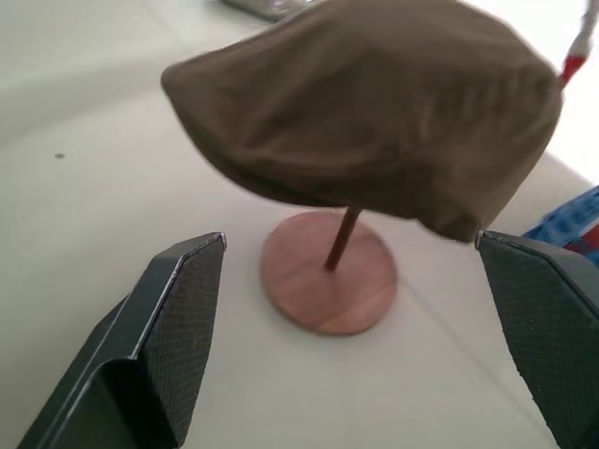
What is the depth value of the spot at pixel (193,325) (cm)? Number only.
7.7
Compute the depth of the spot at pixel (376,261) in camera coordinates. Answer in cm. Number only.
40.5
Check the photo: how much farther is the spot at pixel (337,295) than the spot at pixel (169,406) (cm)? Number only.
30.6
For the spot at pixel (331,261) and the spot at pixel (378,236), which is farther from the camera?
spot at pixel (378,236)
